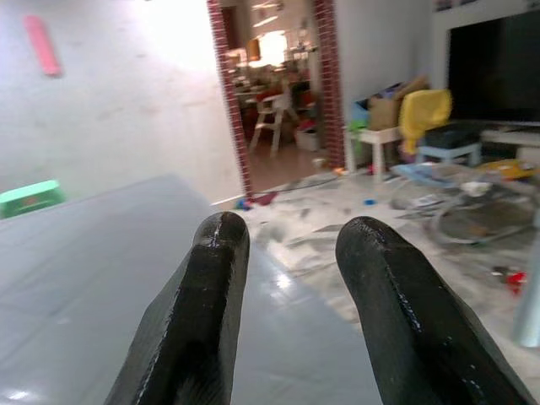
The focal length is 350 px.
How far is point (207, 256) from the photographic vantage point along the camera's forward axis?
73 mm

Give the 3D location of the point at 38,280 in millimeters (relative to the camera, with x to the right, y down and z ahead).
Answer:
(-323, 106, 469)

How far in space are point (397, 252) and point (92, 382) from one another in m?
0.31

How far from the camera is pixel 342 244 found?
10.5 centimetres

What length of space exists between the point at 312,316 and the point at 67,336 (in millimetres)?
250

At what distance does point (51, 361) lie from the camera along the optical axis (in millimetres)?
316

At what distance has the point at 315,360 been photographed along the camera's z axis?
0.26 metres

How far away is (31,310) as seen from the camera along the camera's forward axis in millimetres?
403

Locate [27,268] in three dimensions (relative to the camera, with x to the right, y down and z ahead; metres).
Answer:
(-0.367, 0.097, 0.509)

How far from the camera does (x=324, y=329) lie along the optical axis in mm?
286

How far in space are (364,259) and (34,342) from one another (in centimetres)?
39.3

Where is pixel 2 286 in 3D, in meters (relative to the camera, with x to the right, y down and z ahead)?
(-0.373, 0.114, 0.471)

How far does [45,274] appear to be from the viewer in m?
0.48

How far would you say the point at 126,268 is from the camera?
458 mm

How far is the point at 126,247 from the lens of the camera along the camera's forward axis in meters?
0.52

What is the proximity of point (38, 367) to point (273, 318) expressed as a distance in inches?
8.59

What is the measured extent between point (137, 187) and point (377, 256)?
2.925 feet

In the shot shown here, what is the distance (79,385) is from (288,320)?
0.18m
